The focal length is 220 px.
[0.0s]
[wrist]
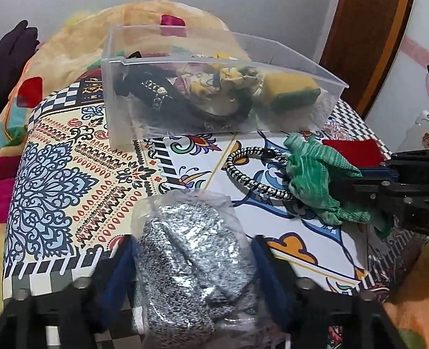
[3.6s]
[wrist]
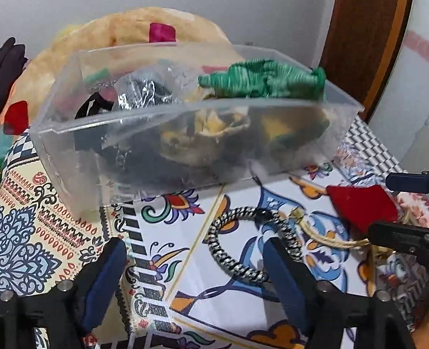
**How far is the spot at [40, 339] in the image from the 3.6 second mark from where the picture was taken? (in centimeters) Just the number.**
7.1

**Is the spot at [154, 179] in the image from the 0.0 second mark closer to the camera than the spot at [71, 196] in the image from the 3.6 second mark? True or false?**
False.

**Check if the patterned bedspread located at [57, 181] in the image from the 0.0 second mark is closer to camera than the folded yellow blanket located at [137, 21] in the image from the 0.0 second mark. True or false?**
True.

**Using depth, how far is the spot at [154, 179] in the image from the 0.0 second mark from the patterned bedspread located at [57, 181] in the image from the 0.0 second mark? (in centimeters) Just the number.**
7.7

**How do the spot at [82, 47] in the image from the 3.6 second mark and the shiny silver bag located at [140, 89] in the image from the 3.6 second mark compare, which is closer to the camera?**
shiny silver bag located at [140, 89] in the image from the 3.6 second mark

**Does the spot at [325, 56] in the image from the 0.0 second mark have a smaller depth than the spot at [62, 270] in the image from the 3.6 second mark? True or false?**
False.

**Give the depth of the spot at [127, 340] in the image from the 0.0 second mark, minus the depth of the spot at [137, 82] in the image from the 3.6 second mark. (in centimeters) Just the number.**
-6.2

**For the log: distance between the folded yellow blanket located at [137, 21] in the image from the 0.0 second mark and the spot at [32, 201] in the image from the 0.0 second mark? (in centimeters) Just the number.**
64.3

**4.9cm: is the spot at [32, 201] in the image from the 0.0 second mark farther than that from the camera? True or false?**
True.

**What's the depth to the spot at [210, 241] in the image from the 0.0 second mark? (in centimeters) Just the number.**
10.1

